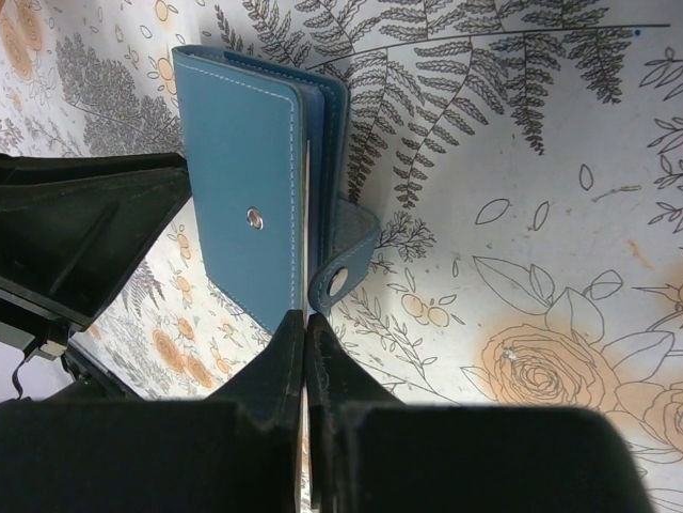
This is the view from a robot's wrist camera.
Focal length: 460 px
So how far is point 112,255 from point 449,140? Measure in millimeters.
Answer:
150 millimeters
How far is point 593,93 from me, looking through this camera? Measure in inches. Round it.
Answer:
4 inches
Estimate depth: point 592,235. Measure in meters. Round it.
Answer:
0.12 meters
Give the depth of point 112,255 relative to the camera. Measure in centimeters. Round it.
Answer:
20 centimeters
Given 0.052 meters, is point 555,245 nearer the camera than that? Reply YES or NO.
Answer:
NO
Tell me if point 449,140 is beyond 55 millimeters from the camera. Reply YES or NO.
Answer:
YES
